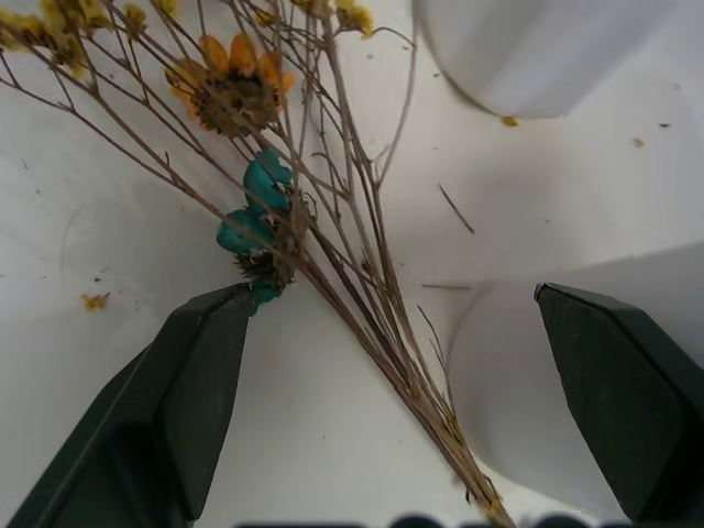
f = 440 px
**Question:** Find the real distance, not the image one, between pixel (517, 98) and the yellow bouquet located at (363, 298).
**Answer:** 10.3cm

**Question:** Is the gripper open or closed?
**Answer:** It's open

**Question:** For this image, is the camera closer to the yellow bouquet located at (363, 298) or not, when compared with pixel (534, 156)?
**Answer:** yes

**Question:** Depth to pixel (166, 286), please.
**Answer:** 13.2cm

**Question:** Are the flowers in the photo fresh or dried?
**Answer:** Dried

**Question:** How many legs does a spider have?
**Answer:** A spider has eight legs.

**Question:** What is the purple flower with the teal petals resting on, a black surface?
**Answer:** The surface under the flowers is white, not black, and the flower with teal petals isn't purple.

